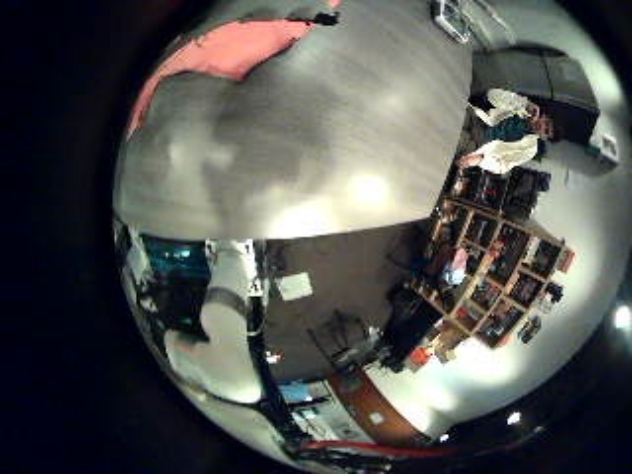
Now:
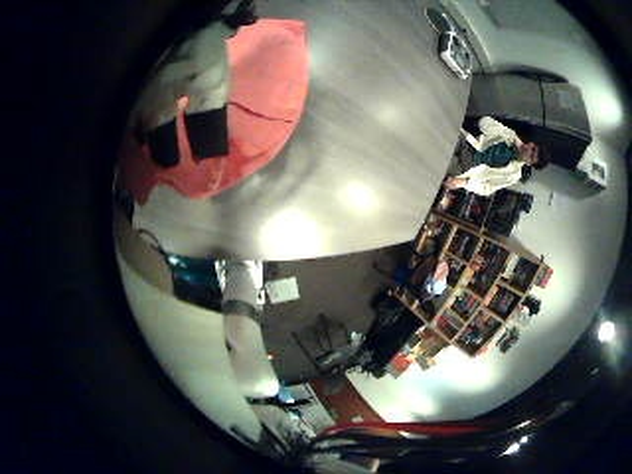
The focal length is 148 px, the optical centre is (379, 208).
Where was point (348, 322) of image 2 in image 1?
[364, 317]
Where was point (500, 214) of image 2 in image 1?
[517, 196]
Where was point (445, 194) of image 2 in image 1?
[458, 177]
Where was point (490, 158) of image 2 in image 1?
[503, 133]
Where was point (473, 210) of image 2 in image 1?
[488, 193]
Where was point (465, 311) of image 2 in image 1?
[485, 300]
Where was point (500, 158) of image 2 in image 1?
[514, 133]
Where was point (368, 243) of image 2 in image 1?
[375, 219]
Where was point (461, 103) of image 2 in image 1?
[465, 68]
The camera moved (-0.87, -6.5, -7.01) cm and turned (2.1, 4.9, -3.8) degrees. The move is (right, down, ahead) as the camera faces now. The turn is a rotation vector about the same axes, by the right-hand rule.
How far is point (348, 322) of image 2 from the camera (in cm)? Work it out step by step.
Same point in image 1: (364, 317)
Lens distortion: too large to triangulate
Depth by eye ≈ 183.0 cm
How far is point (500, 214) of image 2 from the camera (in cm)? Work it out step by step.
Same point in image 1: (517, 196)
Lens distortion: too large to triangulate
Depth by eye ≈ 146.7 cm
